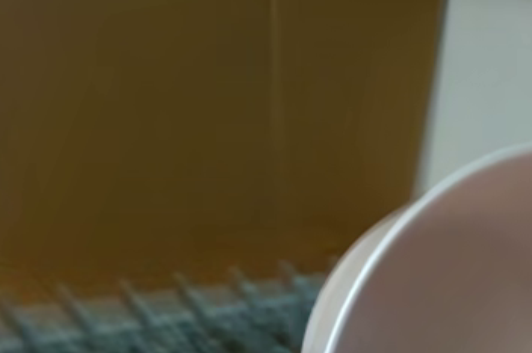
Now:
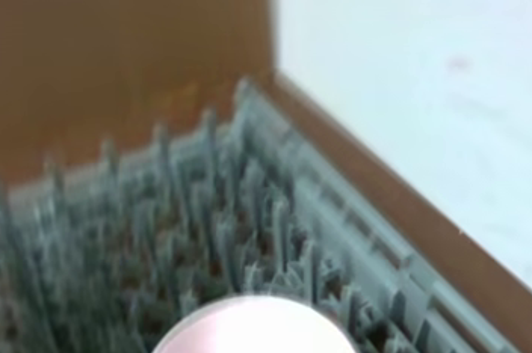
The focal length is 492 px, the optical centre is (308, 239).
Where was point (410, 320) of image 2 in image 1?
out of view
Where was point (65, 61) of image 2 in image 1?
[229, 203]
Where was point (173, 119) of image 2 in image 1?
[311, 268]
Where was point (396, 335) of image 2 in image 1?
out of view
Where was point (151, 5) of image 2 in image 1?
[314, 166]
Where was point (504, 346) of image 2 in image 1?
out of view
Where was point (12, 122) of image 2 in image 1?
[171, 249]
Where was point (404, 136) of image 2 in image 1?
out of view
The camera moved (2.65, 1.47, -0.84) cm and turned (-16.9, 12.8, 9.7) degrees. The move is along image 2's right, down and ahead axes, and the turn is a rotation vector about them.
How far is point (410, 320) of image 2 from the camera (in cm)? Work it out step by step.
Match in image 1: out of view, so can't triangulate
Depth ≈ 39.8 cm
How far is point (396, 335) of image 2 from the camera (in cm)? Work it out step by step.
Match in image 1: out of view, so can't triangulate
Depth ≈ 41.6 cm
